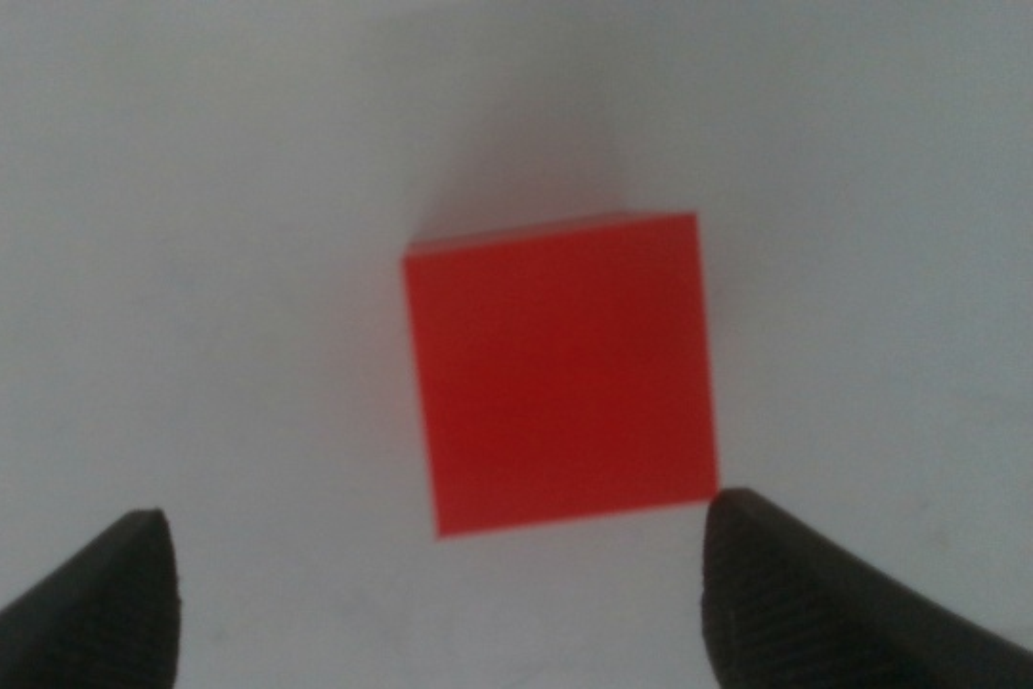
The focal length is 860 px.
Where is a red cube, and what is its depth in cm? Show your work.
Position in the image: (559, 307)
Opposite edges: (421, 389), (706, 351)
Span in the image = √((706 − 421)² + (389 − 351)²) = 288 px
Physical span ≈ 4.8 cm
Depth = focal length × physical span ÷ span in the image = 860 × 4.8 ÷ 288 = 14.3 cm
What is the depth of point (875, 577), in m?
0.09
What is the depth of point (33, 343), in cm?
19.4
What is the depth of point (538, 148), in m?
0.19
